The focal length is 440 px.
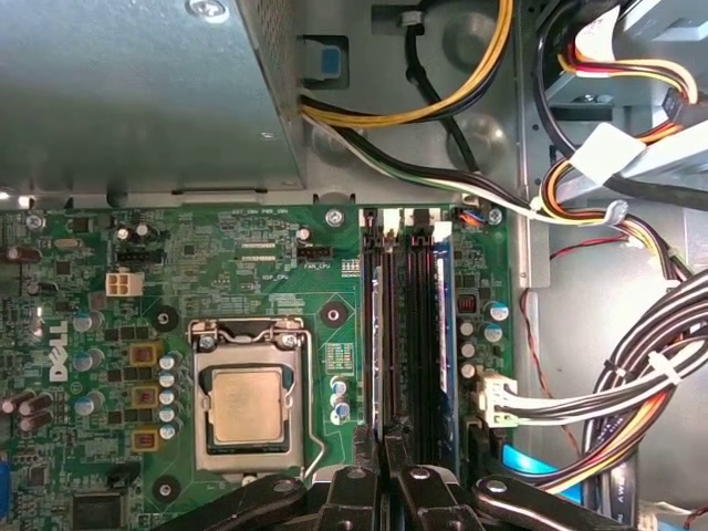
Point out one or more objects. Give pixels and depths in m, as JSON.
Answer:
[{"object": "motherboard", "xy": [256, 254], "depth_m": 0.197}, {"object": "blue-edged stick", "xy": [443, 333], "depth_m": 0.175}, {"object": "CPU socket", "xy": [246, 404], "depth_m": 0.189}]

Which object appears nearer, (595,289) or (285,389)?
(285,389)

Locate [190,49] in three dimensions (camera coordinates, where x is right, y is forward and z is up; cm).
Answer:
(-3.0, 8.2, 4.2)

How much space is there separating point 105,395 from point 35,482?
0.155 feet

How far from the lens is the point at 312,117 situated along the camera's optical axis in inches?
7.43

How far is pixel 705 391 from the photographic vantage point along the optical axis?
8.90 inches

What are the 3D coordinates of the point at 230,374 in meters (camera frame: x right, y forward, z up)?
(-0.053, 0.189, -0.045)

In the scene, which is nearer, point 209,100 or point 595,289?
point 209,100

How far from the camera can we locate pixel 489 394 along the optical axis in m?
0.18

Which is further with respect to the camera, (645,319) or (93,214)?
(93,214)

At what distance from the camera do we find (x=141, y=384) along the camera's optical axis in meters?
0.19

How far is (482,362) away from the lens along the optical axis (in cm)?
19.5

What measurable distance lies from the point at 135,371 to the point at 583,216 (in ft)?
0.66

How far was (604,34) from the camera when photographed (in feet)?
0.47

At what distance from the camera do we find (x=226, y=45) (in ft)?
0.26

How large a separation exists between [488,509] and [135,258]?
0.545 ft

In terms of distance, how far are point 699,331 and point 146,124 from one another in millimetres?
185

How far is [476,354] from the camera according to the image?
194mm
